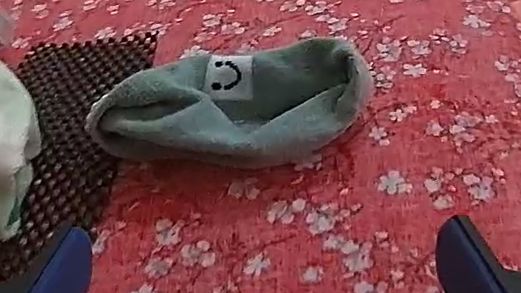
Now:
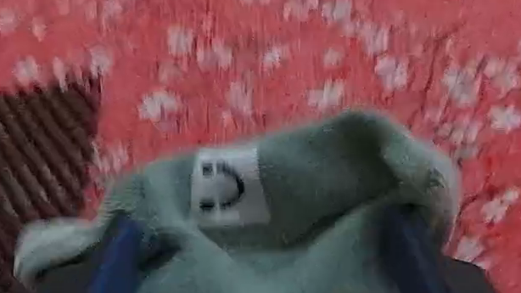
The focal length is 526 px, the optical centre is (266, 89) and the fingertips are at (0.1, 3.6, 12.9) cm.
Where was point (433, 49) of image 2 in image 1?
[374, 31]
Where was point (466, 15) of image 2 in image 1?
[401, 14]
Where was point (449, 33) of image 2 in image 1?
[387, 23]
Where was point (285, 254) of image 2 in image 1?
[260, 120]
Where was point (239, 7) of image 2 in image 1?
[252, 3]
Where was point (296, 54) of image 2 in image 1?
[285, 30]
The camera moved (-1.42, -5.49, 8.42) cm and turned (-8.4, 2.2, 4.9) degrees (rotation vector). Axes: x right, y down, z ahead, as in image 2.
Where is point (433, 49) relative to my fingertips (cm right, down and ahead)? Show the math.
In image 1: (374, 31)
Lens distortion: small
Without the rotation = (374, 31) rotated by (8.4, -2.2, -4.9) degrees = (347, -57)
Parallax in y = -57 - 49 = -106 px
Pixels from centre = -57 - 89 = -146 px
Depth = (focal length * move down - pixels from centre * move ahead) / parallax = (526 * (-5.49) - (-146) * 8.42) / (-106) = (-2887.74 - (-1229.32)) / (-106) = -1658.42 / (-106) = 15.6 cm
Right of the camera ~ 5.2 cm
Down from the camera ~ -1.2 cm
Offset = (right, down, depth) - fingertips = (5.2, -1.2, 15.6) - (0.1, 3.6, 12.9) = (5.1, -4.8, 2.7) cm
Is that point where the fingertips would close? no
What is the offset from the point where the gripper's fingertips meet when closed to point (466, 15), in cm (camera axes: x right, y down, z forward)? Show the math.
In image 1: (401, 14)
Lens distortion: too large to triangulate
Estimated depth ~ 16.6 cm
Right of the camera ~ 6.7 cm
Down from the camera ~ -2.5 cm
Offset = (right, down, depth) - fingertips = (6.7, -2.5, 16.6) - (0.1, 3.6, 12.9) = (6.6, -6.1, 3.7) cm
Is that point where the fingertips would close? no
